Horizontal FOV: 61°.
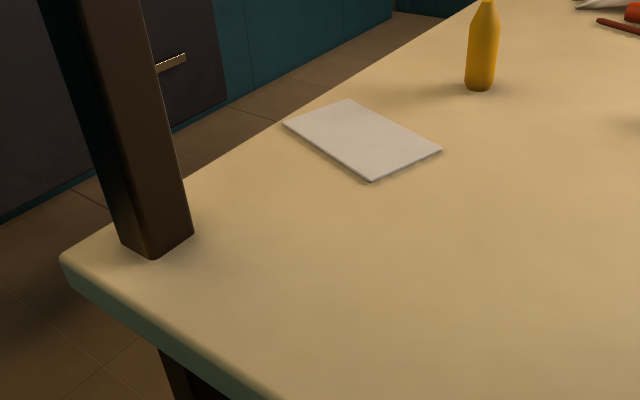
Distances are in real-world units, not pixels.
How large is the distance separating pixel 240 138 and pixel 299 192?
6.281 ft

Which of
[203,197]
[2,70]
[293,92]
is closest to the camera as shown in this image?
[203,197]

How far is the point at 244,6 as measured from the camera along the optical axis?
268.1 centimetres

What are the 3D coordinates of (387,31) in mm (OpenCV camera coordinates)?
(449, -1120, 3605)

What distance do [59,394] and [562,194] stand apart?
4.395ft

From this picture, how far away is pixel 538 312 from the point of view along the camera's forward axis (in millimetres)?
460

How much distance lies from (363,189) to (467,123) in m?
0.213

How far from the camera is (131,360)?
1.480 metres

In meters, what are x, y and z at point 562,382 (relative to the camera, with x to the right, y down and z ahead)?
(0.180, 0.135, 0.403)

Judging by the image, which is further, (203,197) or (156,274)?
(203,197)

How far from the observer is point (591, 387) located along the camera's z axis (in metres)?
0.398

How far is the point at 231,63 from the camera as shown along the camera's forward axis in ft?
8.957

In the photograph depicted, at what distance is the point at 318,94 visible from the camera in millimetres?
2842

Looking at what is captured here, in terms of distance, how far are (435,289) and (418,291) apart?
0.61 inches

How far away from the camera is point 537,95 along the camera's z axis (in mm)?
802

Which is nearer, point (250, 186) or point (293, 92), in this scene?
point (250, 186)

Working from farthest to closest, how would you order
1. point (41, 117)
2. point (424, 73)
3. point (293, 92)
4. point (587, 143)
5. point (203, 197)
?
point (293, 92) > point (41, 117) > point (424, 73) > point (587, 143) > point (203, 197)

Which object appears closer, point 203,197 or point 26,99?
point 203,197

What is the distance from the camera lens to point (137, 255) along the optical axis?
0.552 meters

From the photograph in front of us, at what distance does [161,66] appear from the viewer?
5.010 ft

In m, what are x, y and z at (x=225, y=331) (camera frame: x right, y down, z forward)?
(-0.081, 0.112, 0.462)

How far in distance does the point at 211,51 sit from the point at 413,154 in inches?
46.68

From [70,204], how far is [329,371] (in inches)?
77.58
